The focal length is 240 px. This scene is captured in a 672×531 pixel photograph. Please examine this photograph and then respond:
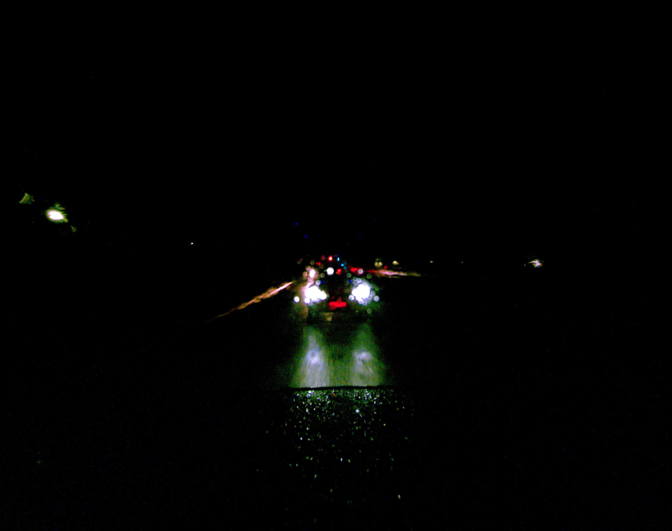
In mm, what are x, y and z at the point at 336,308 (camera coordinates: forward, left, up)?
(6733, 33, -1137)

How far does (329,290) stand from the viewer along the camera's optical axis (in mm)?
7077

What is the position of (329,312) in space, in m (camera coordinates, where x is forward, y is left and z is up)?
(6.78, 0.22, -1.26)

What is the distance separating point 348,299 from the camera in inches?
294

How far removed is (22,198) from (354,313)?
4099 centimetres

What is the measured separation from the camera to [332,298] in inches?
268

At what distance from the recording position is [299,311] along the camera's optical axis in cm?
905

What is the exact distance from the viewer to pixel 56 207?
42988 mm

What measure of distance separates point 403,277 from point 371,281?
16.8 feet

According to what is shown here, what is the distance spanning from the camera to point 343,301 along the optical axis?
698 centimetres

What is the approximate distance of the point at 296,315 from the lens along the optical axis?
27.3ft

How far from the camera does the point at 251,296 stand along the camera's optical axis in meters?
13.1

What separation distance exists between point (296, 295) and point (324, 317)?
7653 millimetres

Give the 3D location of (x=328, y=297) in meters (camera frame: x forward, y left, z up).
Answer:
(6.81, 0.24, -0.83)

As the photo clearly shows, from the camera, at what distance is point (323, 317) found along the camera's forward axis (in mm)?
6988

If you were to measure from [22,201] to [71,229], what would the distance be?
20.3 m
